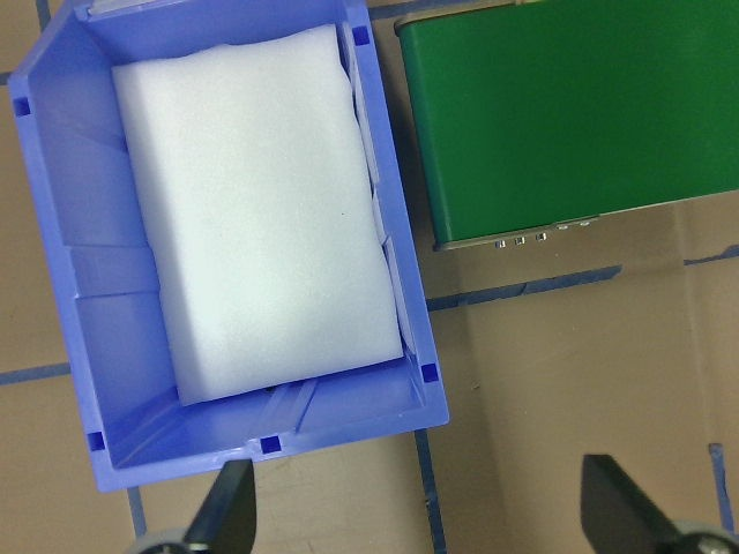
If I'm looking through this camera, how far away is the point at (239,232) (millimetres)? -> 397
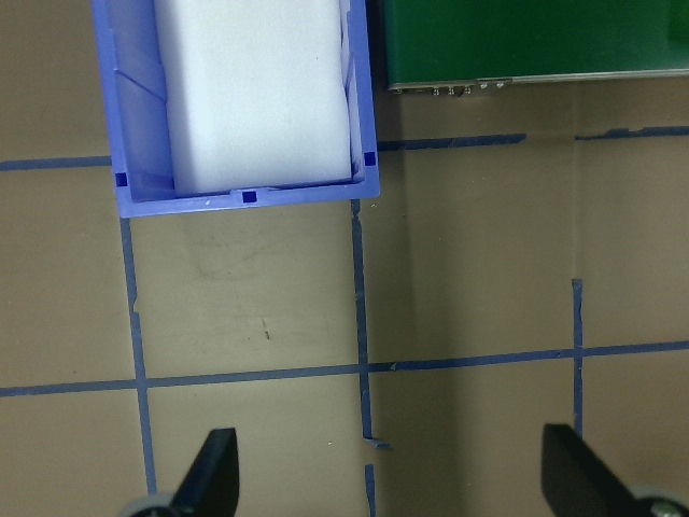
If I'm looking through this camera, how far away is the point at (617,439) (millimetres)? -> 560
